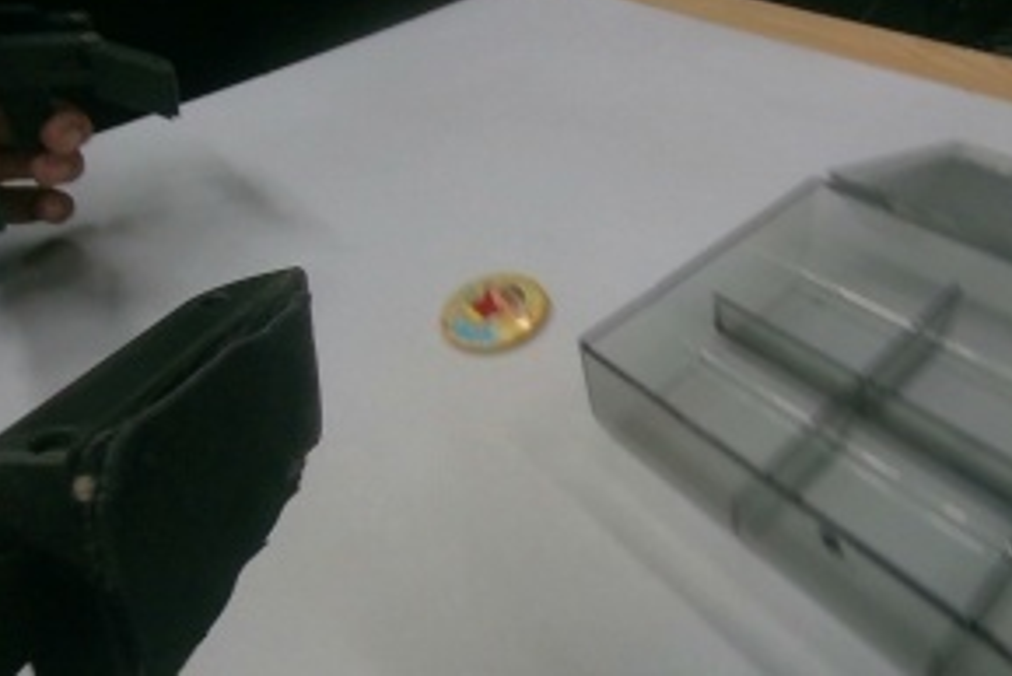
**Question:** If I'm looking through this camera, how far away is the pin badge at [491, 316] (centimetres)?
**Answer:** 30.7 centimetres

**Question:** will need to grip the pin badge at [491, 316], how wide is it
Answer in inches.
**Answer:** 1.8 inches

